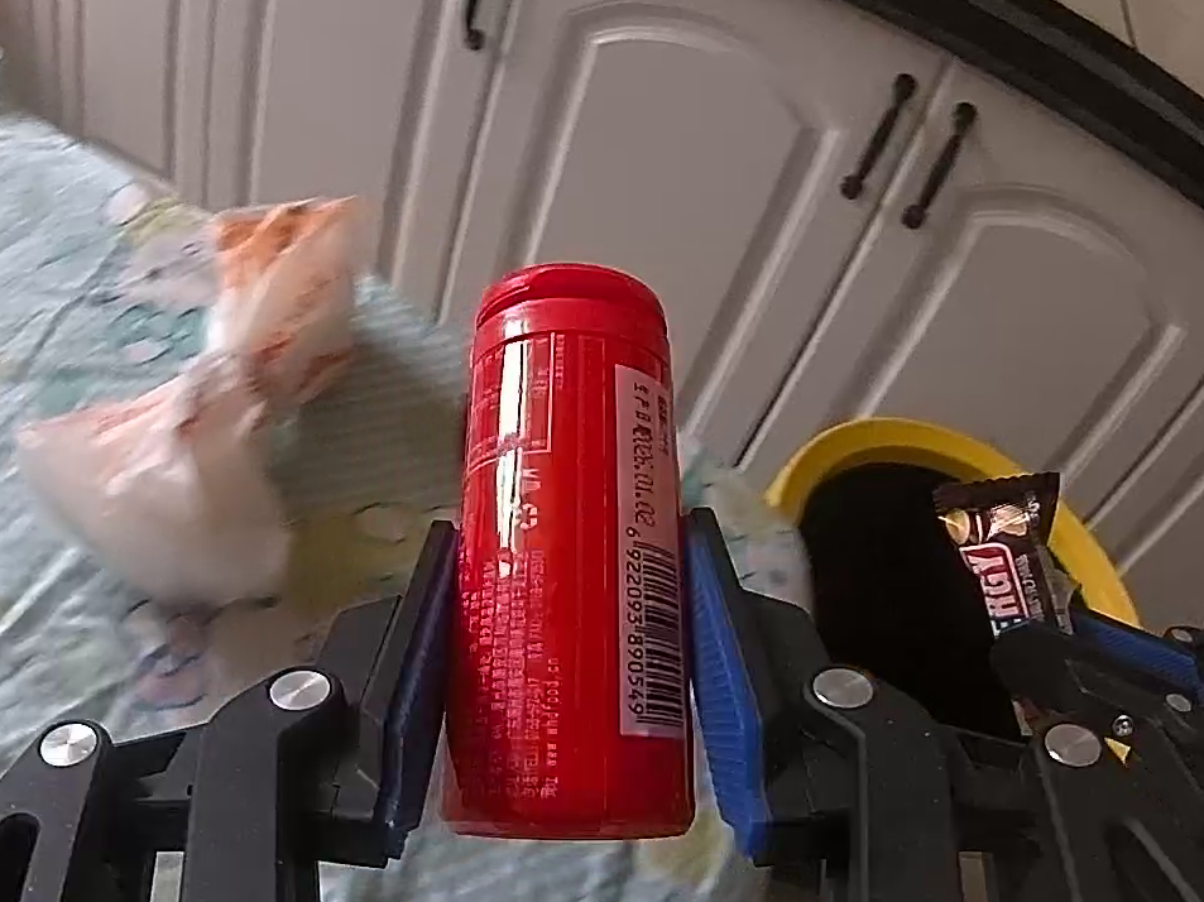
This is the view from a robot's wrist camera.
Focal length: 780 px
Q: The tied white-and-orange plastic bag at pixel column 158, row 483 or the red canister, which one's closer?
A: red canister
Q: What's the distance between the red canister at pixel column 572, row 671 and the tied white-and-orange plastic bag at pixel column 158, row 483 in cm? Leave out the unit.
A: 13.3
Q: The red canister — how wide is it in reality in cm? Leave out the unit.
A: 3.0
